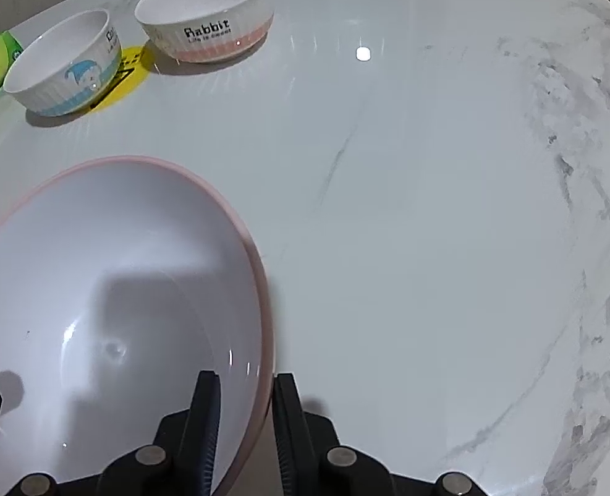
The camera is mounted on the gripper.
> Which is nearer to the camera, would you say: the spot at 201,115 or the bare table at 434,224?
the bare table at 434,224
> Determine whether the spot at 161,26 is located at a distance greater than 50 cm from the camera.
no
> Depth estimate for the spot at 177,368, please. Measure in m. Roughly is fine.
0.16 m
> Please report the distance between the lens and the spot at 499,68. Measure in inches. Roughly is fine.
10 in
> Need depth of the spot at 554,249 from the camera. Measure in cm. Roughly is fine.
19 cm
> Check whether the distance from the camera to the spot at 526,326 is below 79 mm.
no
